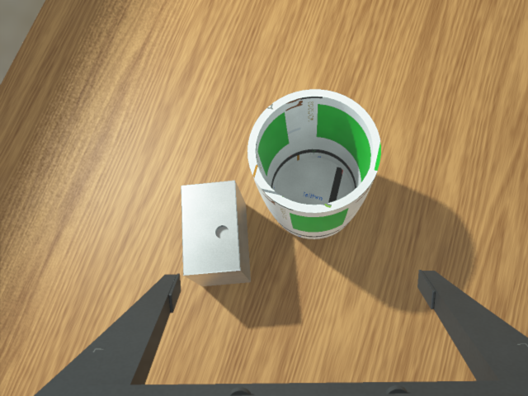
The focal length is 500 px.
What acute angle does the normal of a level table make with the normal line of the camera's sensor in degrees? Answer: 18
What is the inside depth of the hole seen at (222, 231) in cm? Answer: 0.4
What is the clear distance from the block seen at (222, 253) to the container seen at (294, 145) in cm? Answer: 1.4
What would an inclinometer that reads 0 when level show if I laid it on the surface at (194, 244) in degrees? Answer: 0
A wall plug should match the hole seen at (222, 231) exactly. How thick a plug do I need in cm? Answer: 0.9
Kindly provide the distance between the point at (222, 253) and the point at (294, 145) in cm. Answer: 10.2
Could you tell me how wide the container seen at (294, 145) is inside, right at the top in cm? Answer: 7.0
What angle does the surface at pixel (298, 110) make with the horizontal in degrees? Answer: 89
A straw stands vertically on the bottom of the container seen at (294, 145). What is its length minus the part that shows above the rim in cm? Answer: 9.0
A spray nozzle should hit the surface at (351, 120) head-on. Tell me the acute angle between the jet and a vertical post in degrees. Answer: 89
